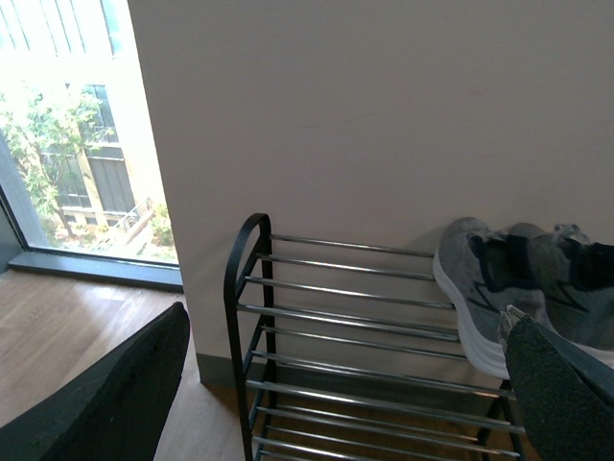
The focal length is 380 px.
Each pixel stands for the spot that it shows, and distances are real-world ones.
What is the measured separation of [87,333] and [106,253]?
459 millimetres

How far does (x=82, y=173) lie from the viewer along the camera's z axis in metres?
1.414

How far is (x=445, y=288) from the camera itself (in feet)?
1.528

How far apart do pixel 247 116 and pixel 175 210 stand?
0.215 metres

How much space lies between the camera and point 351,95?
51.8cm

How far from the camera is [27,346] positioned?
1097mm

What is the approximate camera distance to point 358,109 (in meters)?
0.526

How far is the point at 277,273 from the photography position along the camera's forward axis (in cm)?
67.5

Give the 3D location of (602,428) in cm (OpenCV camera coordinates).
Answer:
(5.4, 3.5, 6.9)

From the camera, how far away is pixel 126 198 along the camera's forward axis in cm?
143.5

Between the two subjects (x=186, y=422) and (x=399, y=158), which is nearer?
(x=399, y=158)

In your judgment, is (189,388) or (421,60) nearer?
(421,60)

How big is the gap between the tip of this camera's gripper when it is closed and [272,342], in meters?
0.661

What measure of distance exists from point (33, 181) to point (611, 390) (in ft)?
5.905

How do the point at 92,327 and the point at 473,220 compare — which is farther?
the point at 92,327

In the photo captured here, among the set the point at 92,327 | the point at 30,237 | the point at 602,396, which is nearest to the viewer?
the point at 602,396

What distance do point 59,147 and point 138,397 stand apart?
1.591m

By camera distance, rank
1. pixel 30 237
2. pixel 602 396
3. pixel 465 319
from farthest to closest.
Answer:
pixel 30 237
pixel 465 319
pixel 602 396

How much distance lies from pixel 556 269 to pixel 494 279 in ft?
0.192

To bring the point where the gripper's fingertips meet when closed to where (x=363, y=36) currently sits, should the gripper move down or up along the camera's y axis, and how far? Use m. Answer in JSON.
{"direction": "up", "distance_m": 0.272}

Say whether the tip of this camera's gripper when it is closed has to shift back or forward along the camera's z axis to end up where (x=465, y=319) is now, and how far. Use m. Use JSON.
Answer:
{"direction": "forward", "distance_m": 0.325}

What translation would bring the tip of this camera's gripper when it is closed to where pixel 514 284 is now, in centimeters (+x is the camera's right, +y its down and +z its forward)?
(21.2, 3.1, 30.0)

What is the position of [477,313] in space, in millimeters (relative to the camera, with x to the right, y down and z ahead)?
(187, 85, 414)

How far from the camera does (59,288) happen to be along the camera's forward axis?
1338 mm

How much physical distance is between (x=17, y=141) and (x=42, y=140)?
10.0 centimetres

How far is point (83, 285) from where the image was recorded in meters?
1.353

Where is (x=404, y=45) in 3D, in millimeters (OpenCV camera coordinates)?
(124, -238, 477)
